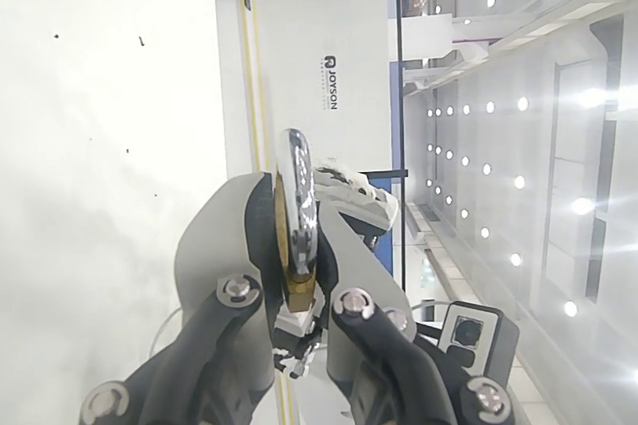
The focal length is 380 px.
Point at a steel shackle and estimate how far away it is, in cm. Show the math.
Position in the image: (297, 167)
Edge pixels: (293, 128), (299, 312)
Size in pixels = √((299 − 293)² + (312 − 128)²) = 184 px
Physical size ≈ 5.6 cm
Distance from the camera = focal length × physical size / size in pixels = 380 × 5.6 / 184 = 11.6 cm
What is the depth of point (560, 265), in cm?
484.1
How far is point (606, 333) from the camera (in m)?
4.214
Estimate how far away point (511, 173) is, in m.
5.662
